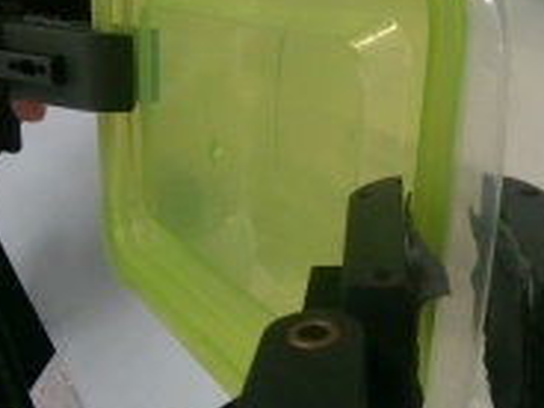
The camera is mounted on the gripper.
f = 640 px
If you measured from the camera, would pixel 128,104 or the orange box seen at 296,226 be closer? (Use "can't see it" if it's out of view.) can't see it
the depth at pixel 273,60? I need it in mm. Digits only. 167
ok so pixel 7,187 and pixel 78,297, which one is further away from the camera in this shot pixel 7,187
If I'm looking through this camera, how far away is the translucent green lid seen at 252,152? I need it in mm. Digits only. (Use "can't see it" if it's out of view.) 181
